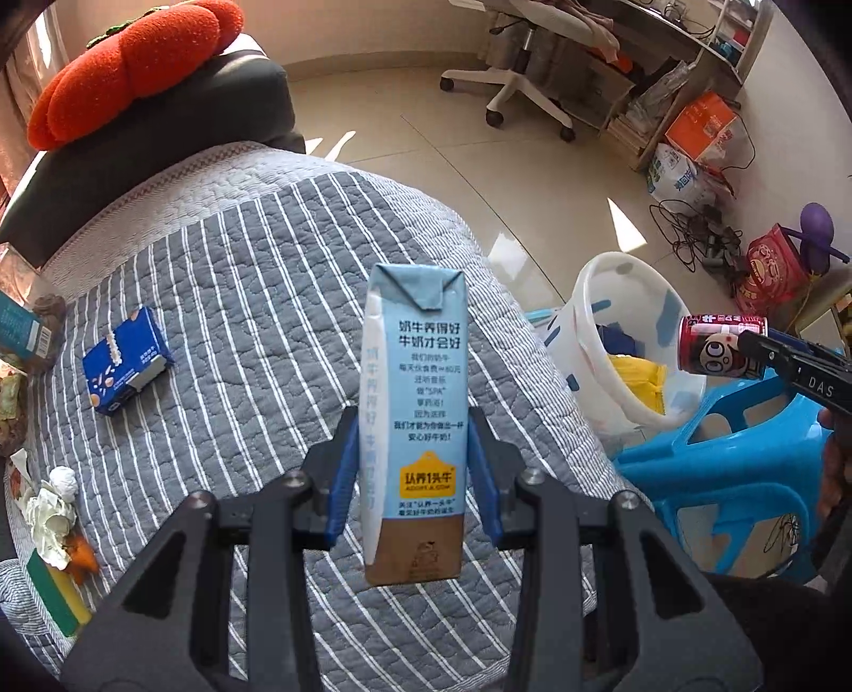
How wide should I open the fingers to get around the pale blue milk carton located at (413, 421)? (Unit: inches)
1.5 in wide.
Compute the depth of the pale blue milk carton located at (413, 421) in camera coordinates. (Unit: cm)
Approximately 10.5 cm.
